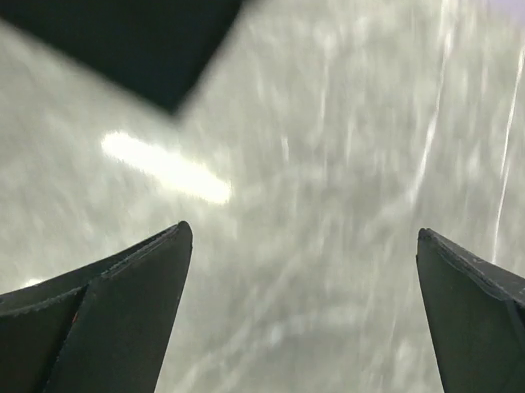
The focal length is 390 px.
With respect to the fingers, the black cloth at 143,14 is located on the left.
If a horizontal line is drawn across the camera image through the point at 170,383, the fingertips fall above it.
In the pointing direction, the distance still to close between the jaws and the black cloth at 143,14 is 26 centimetres.
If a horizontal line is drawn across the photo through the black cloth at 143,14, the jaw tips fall below it.
